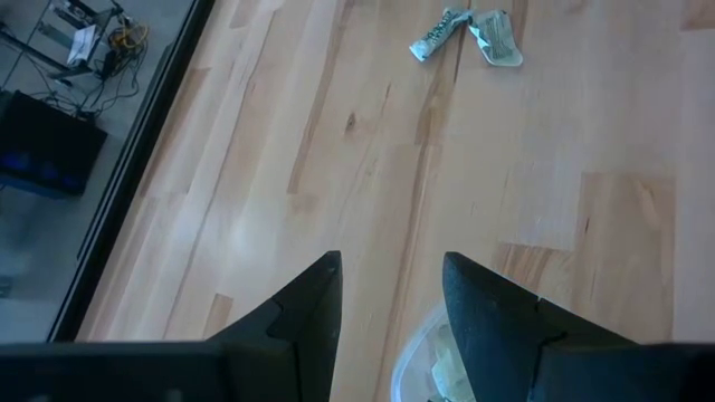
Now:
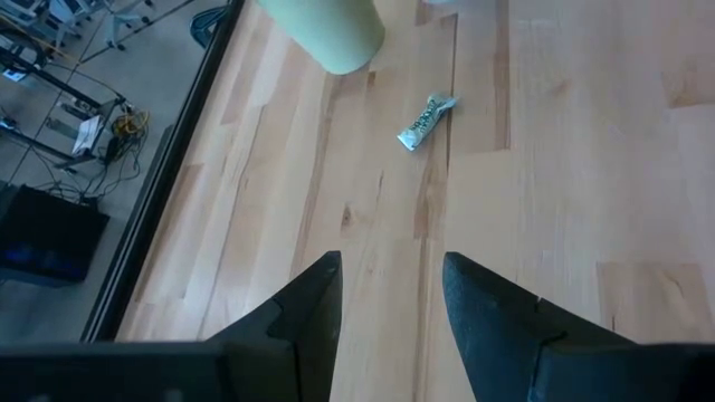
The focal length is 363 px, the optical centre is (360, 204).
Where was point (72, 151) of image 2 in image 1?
[66, 61]
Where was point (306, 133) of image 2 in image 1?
[317, 41]
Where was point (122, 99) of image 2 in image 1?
[119, 10]
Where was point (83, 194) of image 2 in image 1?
[80, 108]
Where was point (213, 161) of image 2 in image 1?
[221, 65]
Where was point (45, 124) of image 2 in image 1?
[37, 29]
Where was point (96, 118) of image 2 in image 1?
[92, 28]
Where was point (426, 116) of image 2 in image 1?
[440, 27]
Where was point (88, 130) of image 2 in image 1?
[84, 40]
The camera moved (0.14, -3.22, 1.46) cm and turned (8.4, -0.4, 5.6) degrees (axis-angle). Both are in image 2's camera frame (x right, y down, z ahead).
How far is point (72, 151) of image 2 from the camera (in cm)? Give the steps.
Match in image 1: (66, 61)
Lens distortion: small
Without the rotation = (66, 61) rotated by (-8.4, 0.4, -5.6) degrees = (72, 147)
Shift in y = 147 - 151 = -4 px, too small to triangulate
Depth: about 259.0 cm
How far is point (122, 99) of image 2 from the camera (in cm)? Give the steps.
Match in image 1: (119, 10)
Lens distortion: small
Without the rotation = (119, 10) rotated by (-8.4, 0.4, -5.6) degrees = (122, 97)
Shift in y = 97 - 99 = -2 px, too small to triangulate
Depth: about 274.5 cm
